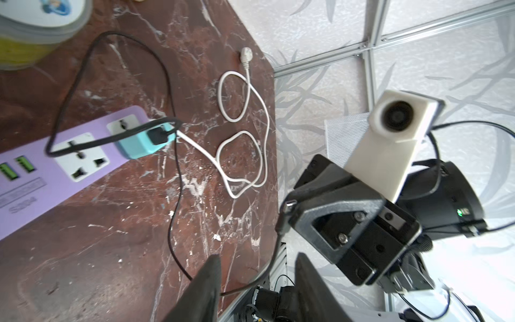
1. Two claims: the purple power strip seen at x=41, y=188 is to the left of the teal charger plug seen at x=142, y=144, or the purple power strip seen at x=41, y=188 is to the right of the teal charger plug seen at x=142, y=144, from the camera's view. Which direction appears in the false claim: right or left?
right
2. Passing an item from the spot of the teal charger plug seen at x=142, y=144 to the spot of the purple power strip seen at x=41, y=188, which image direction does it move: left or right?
left
